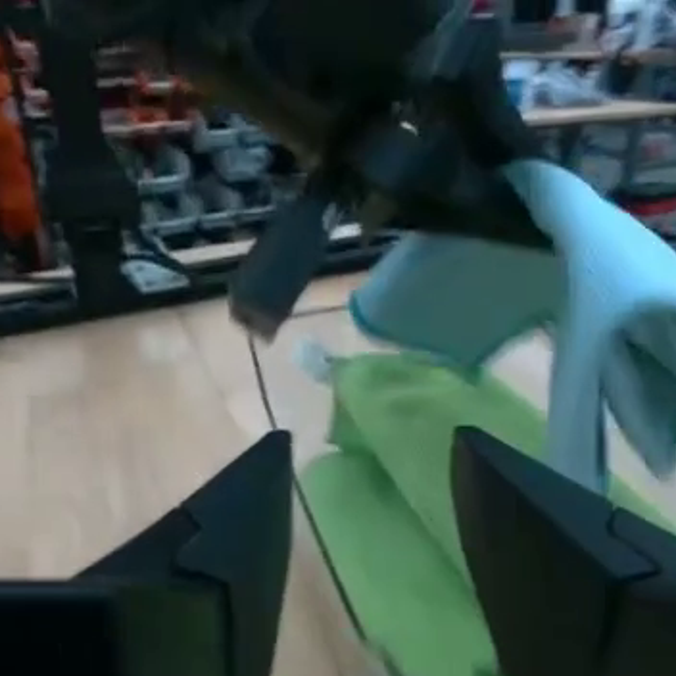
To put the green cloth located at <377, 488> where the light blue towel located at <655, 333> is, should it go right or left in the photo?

Right

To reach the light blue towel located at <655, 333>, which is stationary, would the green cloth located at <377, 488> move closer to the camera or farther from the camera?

Closer

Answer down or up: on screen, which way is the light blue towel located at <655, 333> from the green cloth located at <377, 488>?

Up

